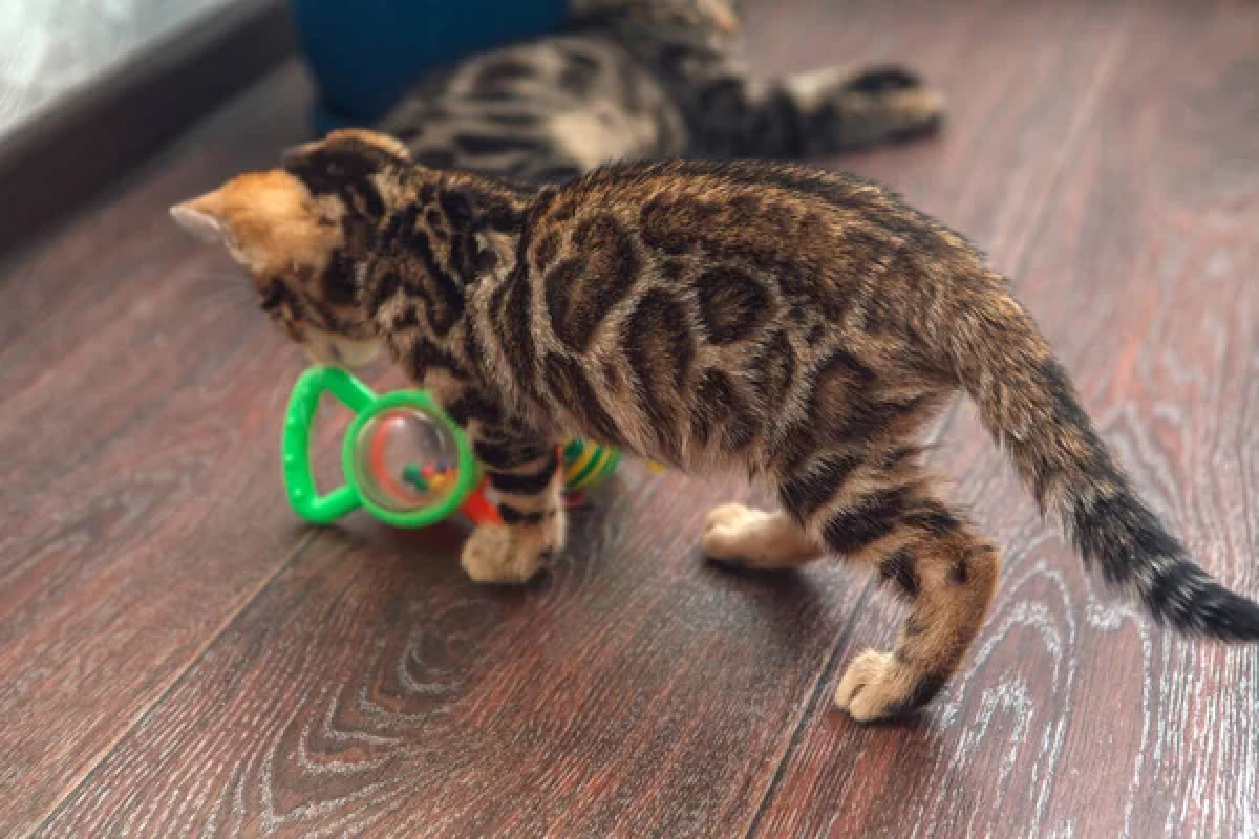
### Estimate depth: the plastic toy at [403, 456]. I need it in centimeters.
Close to 88.3 centimeters.

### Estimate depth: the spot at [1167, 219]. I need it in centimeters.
Close to 109.8 centimeters.

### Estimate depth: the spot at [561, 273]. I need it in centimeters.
Close to 77.9 centimeters.

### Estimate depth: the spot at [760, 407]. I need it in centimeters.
Close to 75.2 centimeters.

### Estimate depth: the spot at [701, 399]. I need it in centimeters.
Close to 76.1 centimeters.

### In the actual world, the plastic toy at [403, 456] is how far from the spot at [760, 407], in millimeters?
About 189 millimeters apart.

